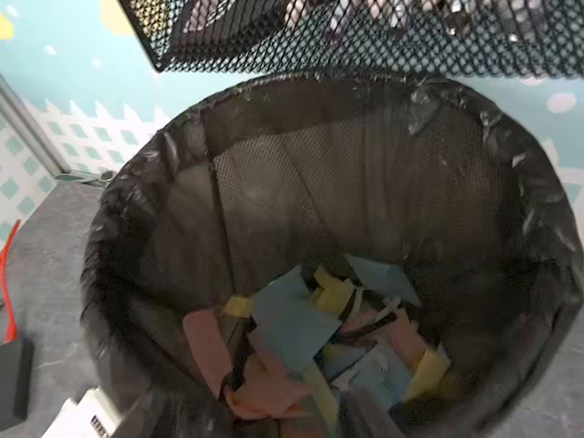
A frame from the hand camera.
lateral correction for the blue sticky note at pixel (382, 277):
right
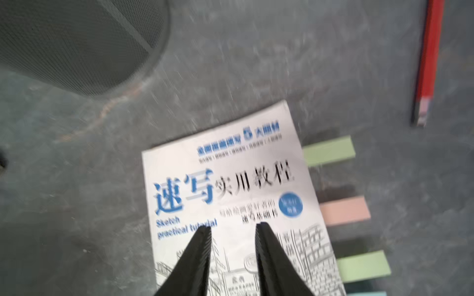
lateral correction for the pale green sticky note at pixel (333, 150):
right
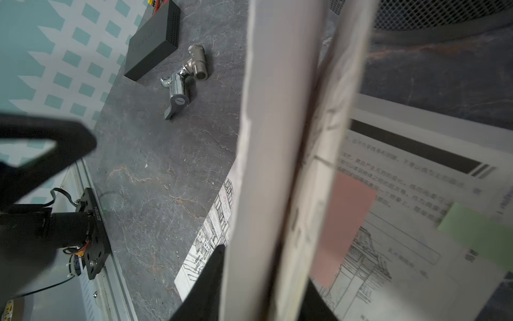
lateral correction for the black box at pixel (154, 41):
left
